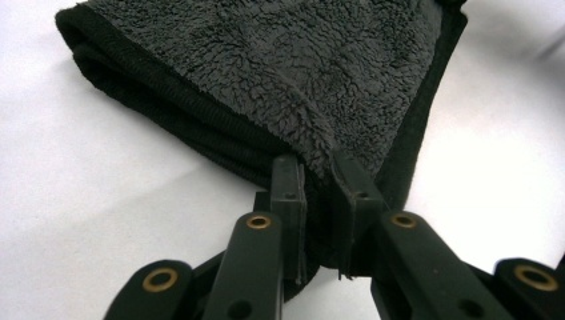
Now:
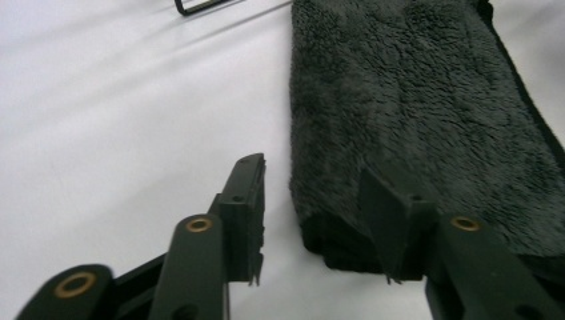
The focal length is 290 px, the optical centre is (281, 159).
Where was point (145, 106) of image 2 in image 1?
out of view
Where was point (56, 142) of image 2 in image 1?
out of view
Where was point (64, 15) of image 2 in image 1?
out of view
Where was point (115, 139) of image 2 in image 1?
out of view
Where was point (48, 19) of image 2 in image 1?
out of view
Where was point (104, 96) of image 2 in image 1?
out of view
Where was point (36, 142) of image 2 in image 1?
out of view
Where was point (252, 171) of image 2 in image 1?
on the gripper
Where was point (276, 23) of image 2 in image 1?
out of view
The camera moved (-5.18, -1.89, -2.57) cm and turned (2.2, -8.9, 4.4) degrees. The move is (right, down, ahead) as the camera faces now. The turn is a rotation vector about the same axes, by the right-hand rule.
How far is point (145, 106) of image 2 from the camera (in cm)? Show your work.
In image 1: out of view, so can't triangulate
Depth by eye ≈ 16.3 cm
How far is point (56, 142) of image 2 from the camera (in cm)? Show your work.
In image 1: out of view, so can't triangulate
Depth by eye ≈ 14.7 cm
